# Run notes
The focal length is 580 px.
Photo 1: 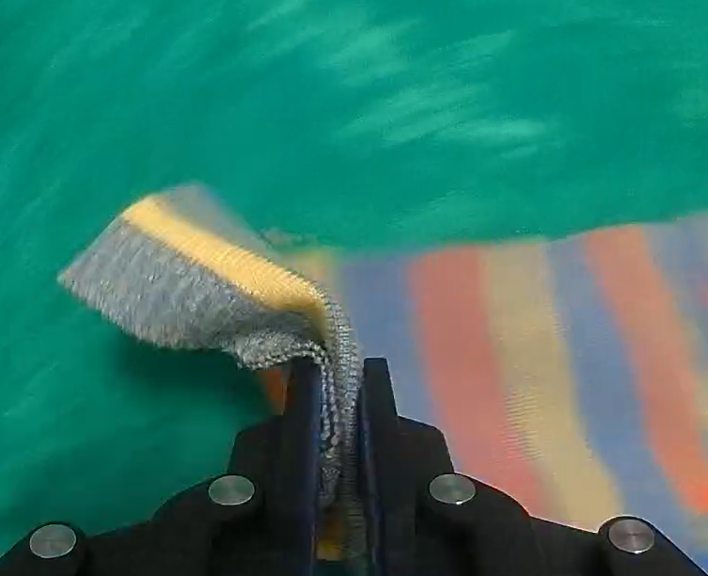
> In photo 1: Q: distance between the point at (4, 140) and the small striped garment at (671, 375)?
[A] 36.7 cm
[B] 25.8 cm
B
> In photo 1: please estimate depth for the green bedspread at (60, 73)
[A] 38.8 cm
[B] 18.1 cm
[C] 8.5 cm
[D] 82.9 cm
B
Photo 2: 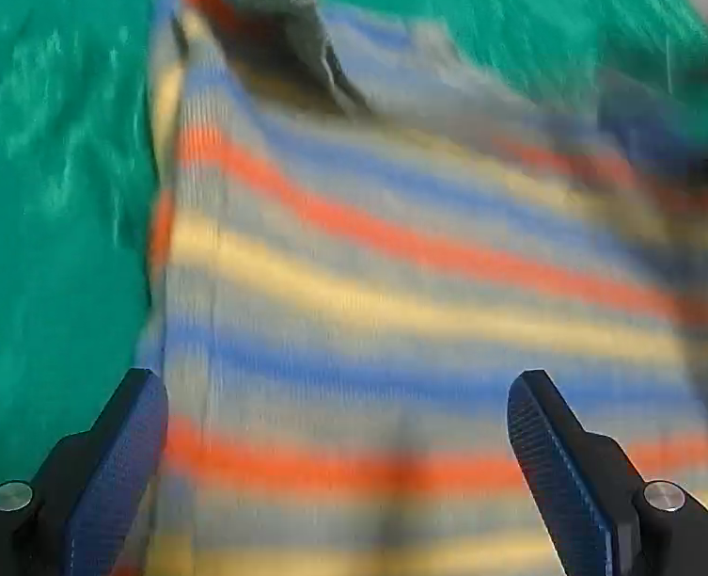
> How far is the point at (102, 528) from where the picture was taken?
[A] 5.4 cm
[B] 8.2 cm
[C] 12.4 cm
B
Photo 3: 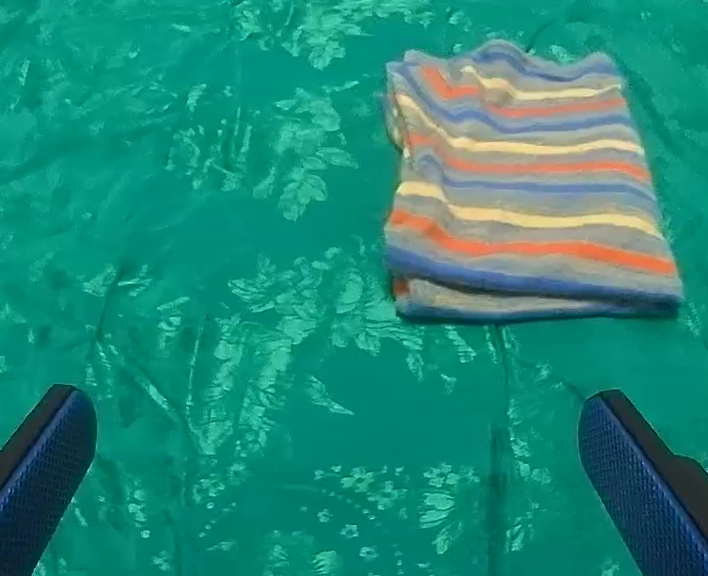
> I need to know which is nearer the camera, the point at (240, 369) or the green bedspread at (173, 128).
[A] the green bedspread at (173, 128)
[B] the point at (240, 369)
B
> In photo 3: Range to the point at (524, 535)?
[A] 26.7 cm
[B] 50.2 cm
A
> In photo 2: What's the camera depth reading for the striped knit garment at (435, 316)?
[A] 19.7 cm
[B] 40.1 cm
A
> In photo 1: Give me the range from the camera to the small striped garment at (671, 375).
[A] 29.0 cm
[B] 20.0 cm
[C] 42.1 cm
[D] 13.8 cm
B
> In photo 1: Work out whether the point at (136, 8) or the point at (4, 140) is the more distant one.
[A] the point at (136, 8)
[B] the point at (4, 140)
A
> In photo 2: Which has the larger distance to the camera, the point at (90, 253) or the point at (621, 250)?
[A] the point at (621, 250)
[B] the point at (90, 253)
A
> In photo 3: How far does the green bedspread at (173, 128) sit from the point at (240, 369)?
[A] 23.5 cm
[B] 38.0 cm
A
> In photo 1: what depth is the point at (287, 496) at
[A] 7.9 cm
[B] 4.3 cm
A
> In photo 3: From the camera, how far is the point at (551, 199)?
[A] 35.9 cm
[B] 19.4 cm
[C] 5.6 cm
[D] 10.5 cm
A
